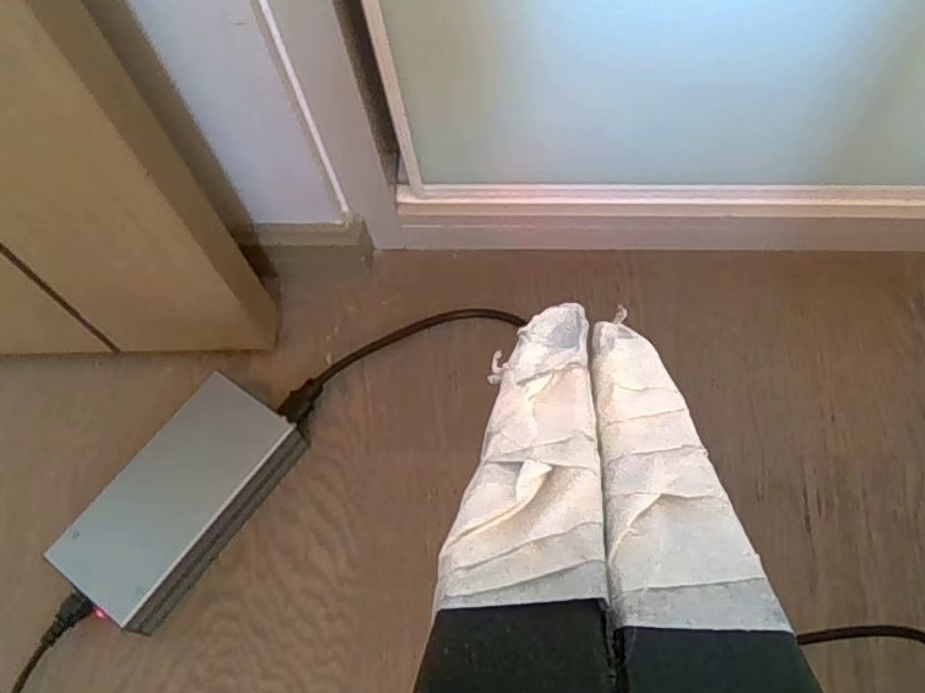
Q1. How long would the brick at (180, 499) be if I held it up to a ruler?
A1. 220mm or so.

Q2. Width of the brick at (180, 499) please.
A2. Around 115mm across.

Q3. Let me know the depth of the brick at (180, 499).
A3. 699mm or so.

